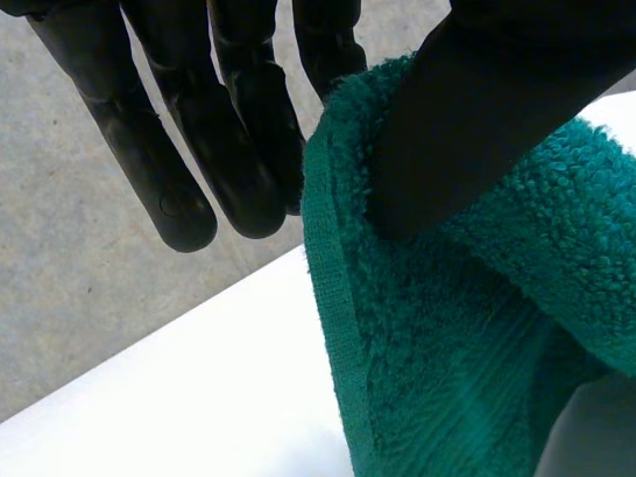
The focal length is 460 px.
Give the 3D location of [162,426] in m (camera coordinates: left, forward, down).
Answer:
(0.141, 0.409, 0.171)

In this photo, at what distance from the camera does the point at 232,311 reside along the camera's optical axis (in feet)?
1.961

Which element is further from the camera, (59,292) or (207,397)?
(59,292)

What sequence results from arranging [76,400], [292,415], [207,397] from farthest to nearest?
[76,400] > [207,397] > [292,415]

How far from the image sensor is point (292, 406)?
1.165ft

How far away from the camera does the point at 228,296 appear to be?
0.668m

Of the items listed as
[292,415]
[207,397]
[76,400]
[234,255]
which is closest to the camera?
[292,415]

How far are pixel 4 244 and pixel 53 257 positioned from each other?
5.9 centimetres

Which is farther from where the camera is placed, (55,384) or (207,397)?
(55,384)

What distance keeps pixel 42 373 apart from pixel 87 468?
27.5 centimetres

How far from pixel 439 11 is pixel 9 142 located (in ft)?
2.442

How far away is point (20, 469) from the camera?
1.469ft

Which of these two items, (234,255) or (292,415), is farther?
(234,255)

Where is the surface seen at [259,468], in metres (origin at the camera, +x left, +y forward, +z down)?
(0.040, 0.308, 0.156)

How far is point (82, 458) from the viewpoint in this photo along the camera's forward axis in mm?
415

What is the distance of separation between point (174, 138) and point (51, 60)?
0.589 ft

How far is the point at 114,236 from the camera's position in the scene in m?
0.637

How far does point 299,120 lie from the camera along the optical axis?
746mm

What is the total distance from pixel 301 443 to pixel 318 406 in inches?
1.38

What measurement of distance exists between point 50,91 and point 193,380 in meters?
0.422

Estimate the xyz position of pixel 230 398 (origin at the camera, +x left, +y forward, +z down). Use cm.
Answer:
(7.8, 40.4, 14.2)

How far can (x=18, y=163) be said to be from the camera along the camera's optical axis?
0.577m

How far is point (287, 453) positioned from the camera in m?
0.311
